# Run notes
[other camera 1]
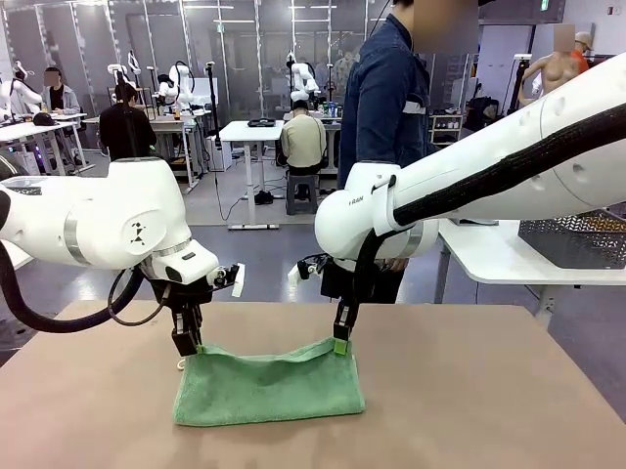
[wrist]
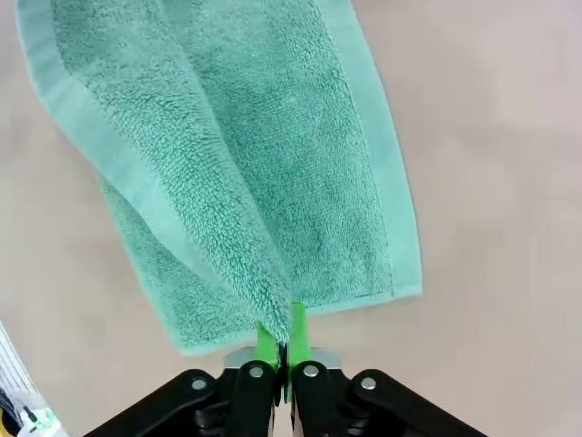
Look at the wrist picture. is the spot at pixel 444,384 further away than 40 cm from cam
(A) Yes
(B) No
B
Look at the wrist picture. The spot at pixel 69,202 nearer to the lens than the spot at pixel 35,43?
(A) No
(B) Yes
A
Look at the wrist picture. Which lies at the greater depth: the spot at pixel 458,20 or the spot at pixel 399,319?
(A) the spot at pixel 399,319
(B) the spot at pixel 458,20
A
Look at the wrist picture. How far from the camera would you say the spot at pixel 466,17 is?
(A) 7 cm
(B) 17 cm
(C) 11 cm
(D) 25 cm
B
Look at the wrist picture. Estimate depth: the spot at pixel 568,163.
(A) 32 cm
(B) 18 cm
B
